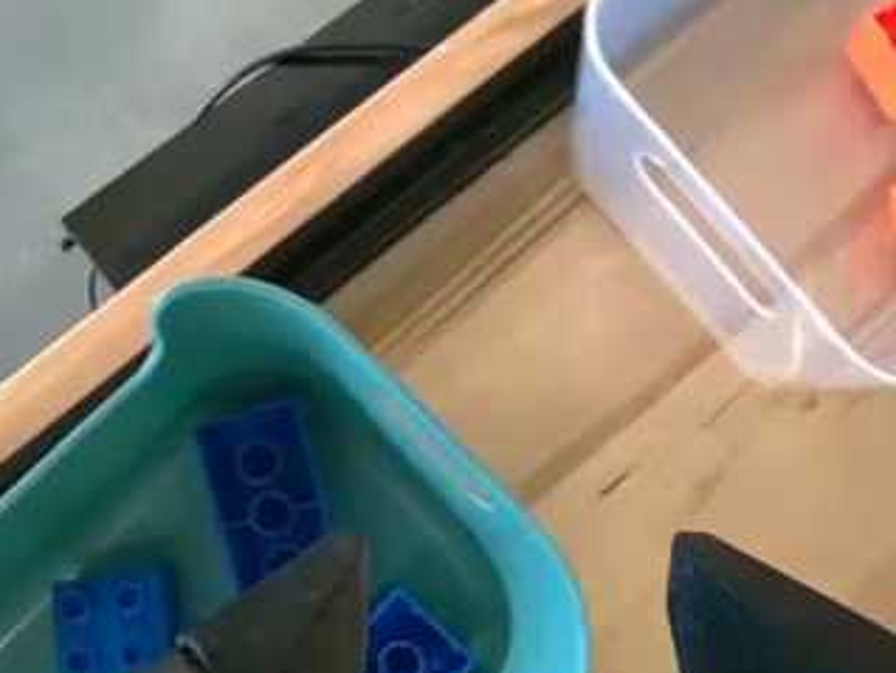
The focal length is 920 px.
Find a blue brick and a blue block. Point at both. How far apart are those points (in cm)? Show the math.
Blue brick: at (111, 606), depth ≈ 26.9 cm
Blue block: at (254, 443), depth ≈ 27.7 cm
Offset across the image ≈ 6.3 cm
Depth offset = 27.7 - 26.9 = 0.8 cm
Total distance = sqrt(offset across the image^2 + depth offset^2) = sqrt(6.3^2 + 0.8^2) = 6.4 cm
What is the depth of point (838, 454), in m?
0.30
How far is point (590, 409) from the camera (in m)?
0.30
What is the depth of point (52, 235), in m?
1.15
